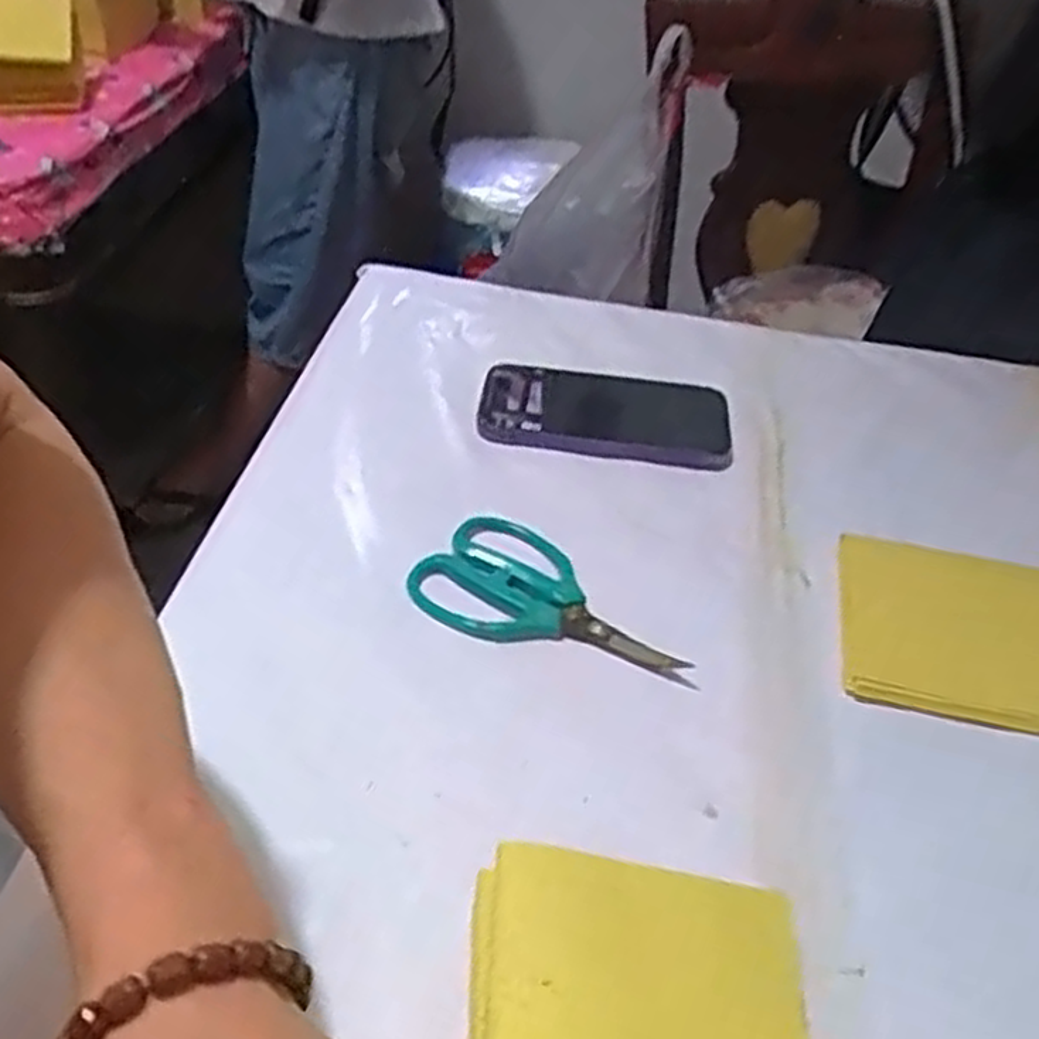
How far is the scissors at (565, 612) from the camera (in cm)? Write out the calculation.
Edges: (409, 572), (694, 667)
True span across the line of sight ≈ 15.8 cm
Span in the image = √((694 - 409)² + (667 - 572)²) = 300 px
Focal length ≈ 1040 px
Distance from the camera = focal length × true span / span in the image = 1040 × 15.8 / 300 = 54.8 cm
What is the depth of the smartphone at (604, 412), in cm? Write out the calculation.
Edges: (478, 403), (731, 434)
True span across the line of sight ≈ 17.0 cm
Span in the image = √((731 - 478)² + (434 - 403)²) = 255 px
Distance from the camera = focal length × true span / span in the image = 1040 × 17.0 / 255 = 69.3 cm
